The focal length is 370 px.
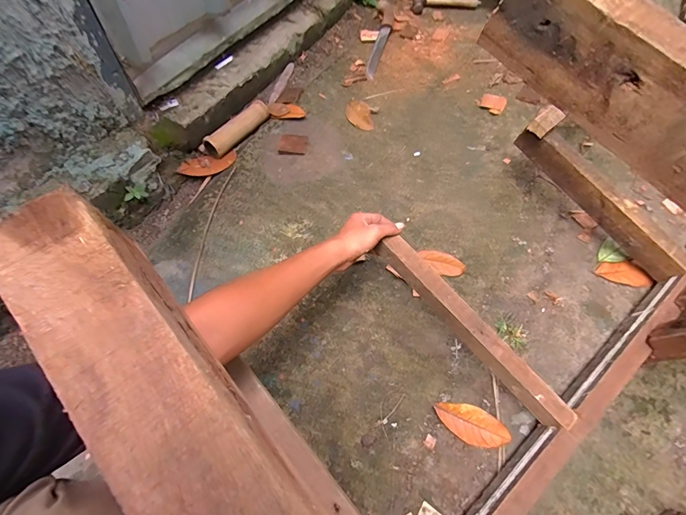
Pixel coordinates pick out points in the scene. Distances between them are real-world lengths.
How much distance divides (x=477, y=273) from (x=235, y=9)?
0.880 metres

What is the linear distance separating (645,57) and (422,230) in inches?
22.01

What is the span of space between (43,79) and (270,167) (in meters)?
0.420

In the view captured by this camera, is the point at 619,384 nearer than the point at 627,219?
Yes

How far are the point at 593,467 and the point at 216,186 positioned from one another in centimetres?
86.4

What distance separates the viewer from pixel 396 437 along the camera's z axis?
0.572 m

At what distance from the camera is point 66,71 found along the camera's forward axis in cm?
64.7

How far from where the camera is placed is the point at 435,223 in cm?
78.5

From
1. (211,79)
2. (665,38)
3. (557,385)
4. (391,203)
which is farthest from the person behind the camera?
(211,79)

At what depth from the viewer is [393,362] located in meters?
0.634

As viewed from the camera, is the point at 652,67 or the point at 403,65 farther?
the point at 403,65

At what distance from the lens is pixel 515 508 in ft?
1.552

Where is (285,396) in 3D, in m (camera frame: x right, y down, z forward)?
(-0.094, 0.228, 0.600)

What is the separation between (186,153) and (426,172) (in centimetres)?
57.5

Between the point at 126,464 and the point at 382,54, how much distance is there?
120.7cm

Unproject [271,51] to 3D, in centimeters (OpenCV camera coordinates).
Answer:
(-19.8, -57.1, 101.5)

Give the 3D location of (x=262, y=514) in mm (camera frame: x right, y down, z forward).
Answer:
(-24, 77, 110)

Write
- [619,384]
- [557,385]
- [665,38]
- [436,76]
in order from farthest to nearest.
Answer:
[436,76] > [557,385] > [619,384] > [665,38]

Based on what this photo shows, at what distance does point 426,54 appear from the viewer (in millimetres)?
1104

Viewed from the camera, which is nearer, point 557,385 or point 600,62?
point 600,62

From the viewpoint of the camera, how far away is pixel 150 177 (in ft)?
2.585

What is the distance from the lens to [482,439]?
0.571m

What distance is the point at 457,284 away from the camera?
71.3cm
